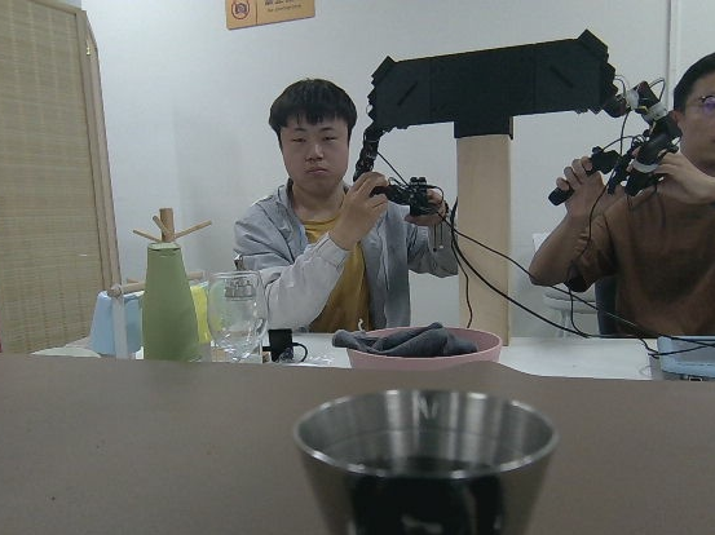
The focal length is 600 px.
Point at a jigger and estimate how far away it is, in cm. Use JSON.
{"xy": [426, 477], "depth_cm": 8.8}
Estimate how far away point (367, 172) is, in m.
1.21
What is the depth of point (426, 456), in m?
0.13
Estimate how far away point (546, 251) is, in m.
1.38
